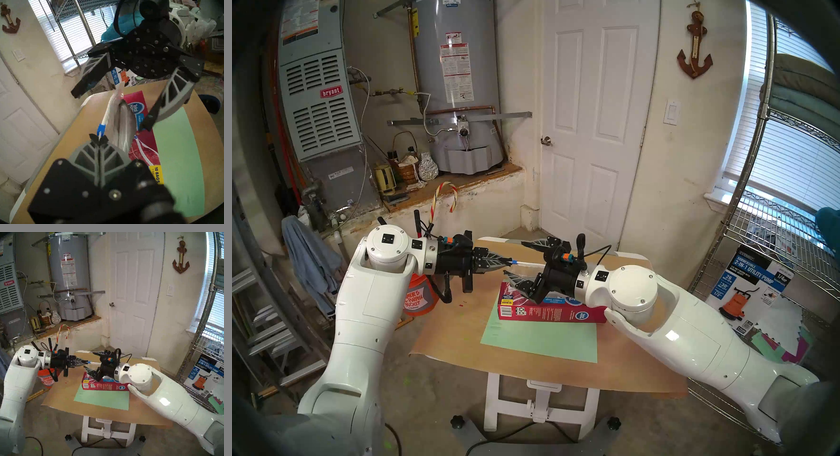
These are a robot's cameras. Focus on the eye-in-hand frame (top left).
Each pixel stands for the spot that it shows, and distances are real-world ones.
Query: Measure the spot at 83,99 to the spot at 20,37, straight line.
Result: about 81.7 centimetres
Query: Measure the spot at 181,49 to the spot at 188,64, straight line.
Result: about 3.3 centimetres
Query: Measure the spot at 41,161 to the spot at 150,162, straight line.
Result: about 31.5 centimetres
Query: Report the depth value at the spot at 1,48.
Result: about 61.7 centimetres
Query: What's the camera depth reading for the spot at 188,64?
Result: about 10.6 centimetres
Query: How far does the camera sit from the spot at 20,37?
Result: about 67.6 centimetres
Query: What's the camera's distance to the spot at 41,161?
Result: about 30.6 centimetres
